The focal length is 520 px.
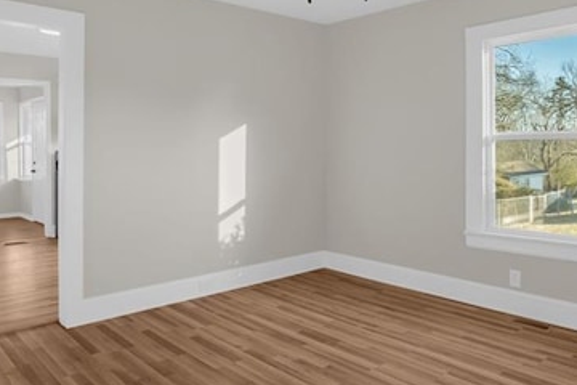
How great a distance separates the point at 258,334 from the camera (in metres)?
3.80

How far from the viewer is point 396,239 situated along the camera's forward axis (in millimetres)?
5011

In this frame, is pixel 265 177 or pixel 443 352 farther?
pixel 265 177

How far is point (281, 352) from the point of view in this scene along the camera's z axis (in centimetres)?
348

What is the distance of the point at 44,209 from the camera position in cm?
862

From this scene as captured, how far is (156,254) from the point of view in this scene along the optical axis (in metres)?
4.42

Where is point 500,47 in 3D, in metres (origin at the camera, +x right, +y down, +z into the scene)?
(1.77, -1.21, 4.20)

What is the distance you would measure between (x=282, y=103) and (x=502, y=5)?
7.38 ft

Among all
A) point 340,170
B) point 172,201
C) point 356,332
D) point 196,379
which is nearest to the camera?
point 196,379

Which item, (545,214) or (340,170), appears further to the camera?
(340,170)

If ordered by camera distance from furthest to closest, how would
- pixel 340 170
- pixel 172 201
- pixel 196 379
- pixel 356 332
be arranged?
pixel 340 170, pixel 172 201, pixel 356 332, pixel 196 379

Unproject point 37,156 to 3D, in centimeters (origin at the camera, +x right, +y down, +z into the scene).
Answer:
(-416, -62, 875)

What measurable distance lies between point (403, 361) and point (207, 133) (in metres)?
2.55

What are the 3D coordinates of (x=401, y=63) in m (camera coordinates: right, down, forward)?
(1.08, -1.23, 4.84)

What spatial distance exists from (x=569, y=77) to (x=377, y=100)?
1.79 m

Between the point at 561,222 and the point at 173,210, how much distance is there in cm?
311

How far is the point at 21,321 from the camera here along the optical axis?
408cm

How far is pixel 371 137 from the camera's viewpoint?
5207 mm

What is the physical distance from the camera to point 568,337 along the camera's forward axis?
11.9 ft

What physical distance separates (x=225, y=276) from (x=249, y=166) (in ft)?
3.49

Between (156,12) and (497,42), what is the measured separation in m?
2.84

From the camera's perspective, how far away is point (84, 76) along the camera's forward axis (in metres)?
3.91

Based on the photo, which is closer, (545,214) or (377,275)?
(545,214)
